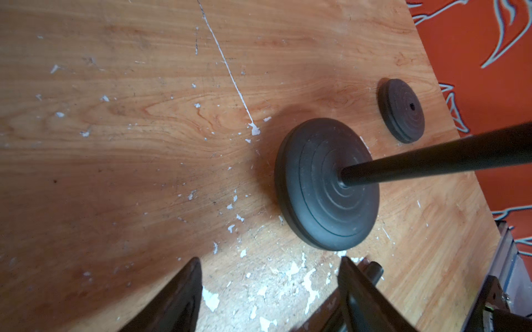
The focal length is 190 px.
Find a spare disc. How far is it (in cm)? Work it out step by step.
Location: (403, 110)
Edges: (386, 81), (416, 140)
Size in the image = sqrt((416 - 386)^2 + (140 - 81)^2) = 66 px
True size ≈ 10.7 cm
Distance = focal length * true size / size in the image = 190 * 10.7 / 66 = 30.8 cm
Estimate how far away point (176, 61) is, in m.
0.17
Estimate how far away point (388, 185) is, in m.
0.28
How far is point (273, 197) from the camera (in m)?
0.18
